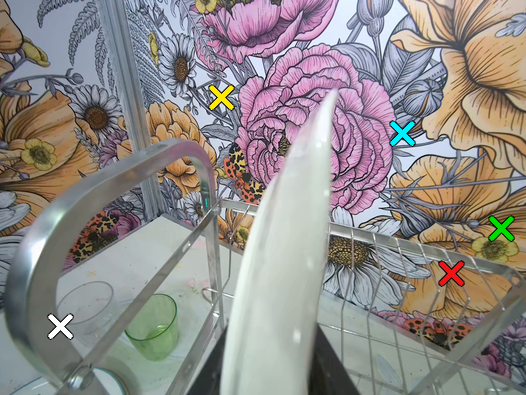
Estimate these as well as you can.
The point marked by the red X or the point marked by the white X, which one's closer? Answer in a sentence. Of the point marked by the white X and the point marked by the red X, nearest the camera position is the point marked by the white X.
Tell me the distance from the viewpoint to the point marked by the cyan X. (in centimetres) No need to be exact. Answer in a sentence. In this image, the depth of the point marked by the cyan X is roughly 37 cm.
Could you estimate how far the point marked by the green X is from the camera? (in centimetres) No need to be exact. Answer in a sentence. The distance from the camera to the point marked by the green X is 34 cm.
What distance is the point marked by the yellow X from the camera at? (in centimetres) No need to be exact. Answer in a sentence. The range from the camera to the point marked by the yellow X is 52 cm.
